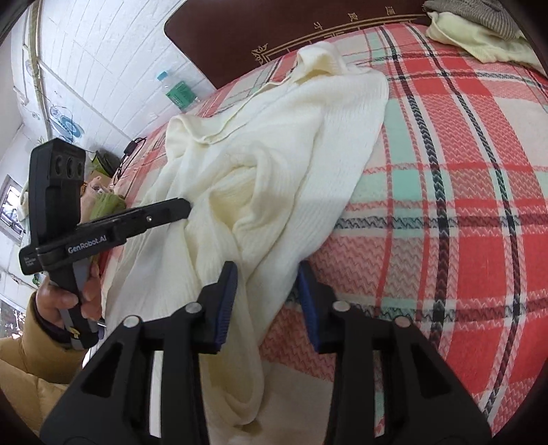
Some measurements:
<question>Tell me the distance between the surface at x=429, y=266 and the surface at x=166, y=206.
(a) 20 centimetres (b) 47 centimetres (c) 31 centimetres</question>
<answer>a</answer>
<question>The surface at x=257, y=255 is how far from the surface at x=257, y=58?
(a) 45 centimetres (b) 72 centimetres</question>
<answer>a</answer>
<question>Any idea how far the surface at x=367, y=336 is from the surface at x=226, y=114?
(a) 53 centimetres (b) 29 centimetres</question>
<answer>b</answer>
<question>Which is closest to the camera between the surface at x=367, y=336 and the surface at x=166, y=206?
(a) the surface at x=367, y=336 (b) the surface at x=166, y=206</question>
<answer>a</answer>
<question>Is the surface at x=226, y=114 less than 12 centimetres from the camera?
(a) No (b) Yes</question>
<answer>a</answer>
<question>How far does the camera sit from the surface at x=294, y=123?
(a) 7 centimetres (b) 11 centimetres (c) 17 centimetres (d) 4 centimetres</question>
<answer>c</answer>
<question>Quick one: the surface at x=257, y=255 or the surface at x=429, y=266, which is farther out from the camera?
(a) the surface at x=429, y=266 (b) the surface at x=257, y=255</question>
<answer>b</answer>
